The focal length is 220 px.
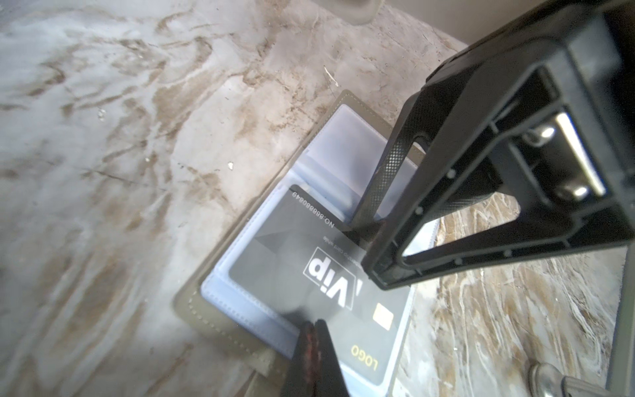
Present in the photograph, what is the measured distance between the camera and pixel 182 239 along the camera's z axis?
0.317 feet

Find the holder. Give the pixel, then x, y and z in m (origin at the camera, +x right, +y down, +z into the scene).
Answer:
(192, 302), at (-0.049, 0.036, 0.090)

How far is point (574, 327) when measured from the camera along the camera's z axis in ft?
0.625

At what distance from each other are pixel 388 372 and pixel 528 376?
0.128 meters

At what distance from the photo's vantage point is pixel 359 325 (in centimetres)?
10.2

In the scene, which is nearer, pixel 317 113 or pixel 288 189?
pixel 288 189

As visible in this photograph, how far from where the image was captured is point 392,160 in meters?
0.115

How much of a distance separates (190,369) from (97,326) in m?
0.035

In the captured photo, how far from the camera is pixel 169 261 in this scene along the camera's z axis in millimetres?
92

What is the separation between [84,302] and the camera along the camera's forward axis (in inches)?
3.09

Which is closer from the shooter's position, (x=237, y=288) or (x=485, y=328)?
(x=237, y=288)

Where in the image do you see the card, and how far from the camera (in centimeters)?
[285,261], 10.0 centimeters

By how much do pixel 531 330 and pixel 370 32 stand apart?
27.6 centimetres

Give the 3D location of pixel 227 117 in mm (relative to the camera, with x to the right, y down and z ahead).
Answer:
(-48, -47, 126)

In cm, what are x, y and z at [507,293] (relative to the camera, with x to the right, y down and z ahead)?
(14.9, 6.3, 17.1)

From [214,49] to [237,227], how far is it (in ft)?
0.354

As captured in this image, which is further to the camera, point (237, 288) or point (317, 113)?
point (317, 113)

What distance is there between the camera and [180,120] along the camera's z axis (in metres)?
0.114

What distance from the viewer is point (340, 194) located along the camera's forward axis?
13.3 cm
